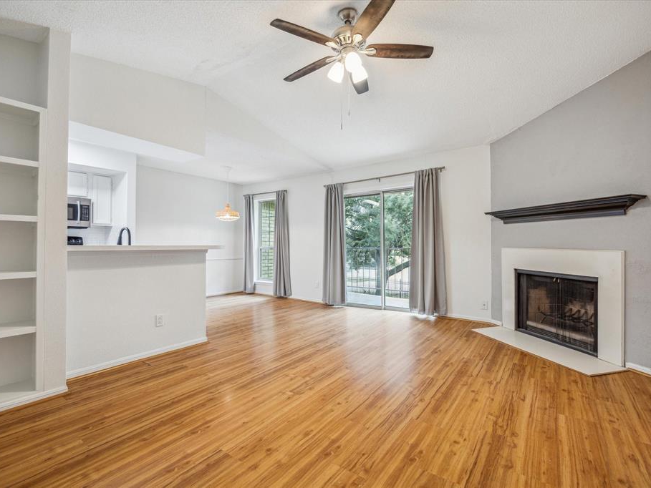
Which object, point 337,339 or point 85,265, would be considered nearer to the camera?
point 85,265

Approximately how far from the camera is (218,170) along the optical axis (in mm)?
6145

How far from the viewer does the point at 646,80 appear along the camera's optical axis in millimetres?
2647

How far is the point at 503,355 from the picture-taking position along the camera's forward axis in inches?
123

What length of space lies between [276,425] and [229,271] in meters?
5.77

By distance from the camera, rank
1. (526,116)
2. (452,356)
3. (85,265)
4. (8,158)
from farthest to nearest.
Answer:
(526,116)
(452,356)
(85,265)
(8,158)

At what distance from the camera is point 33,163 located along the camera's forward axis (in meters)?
2.18

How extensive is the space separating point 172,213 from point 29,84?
12.9 ft

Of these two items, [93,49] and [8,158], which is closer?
[8,158]

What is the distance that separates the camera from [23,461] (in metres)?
1.56

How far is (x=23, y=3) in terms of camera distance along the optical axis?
209 cm

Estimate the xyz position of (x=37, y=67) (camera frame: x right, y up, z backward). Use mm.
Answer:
(-2384, 1461, -2434)

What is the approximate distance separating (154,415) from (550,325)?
13.5 feet

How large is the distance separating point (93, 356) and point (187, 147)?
2365 mm

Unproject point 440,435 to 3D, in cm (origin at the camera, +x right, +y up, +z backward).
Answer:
(70, -116, -180)

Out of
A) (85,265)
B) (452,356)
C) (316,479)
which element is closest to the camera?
(316,479)

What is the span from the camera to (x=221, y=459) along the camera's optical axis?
1581 mm

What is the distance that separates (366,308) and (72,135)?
4.71 m

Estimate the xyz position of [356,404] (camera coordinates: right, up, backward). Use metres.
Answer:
(0.22, -1.16, -2.15)

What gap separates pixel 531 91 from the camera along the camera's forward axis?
320cm

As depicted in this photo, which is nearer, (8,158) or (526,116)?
(8,158)

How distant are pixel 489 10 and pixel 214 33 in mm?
2301

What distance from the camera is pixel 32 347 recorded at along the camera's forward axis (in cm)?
233
